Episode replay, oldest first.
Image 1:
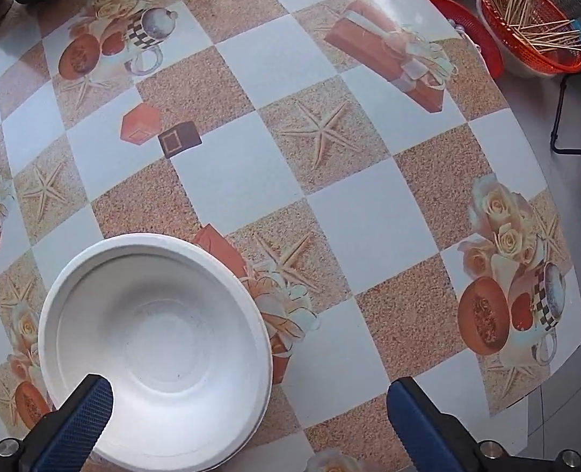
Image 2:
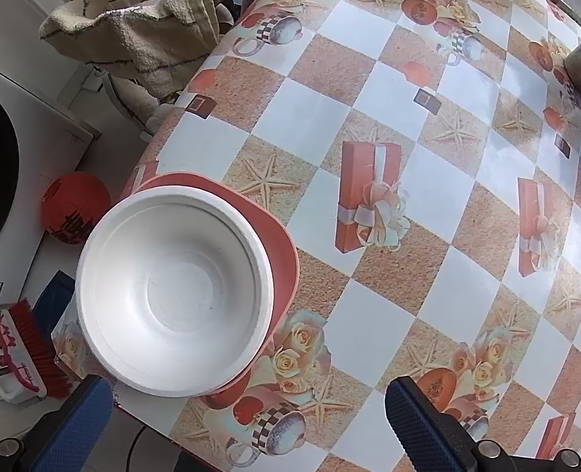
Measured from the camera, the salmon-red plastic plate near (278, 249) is nine inches away.
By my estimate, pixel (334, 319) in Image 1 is eight inches from the camera.
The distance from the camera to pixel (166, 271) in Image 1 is seven inches.
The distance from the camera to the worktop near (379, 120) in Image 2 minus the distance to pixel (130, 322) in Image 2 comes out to three inches.
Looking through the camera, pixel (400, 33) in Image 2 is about eleven inches away.
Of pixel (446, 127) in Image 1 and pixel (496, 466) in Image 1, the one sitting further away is pixel (446, 127) in Image 1.
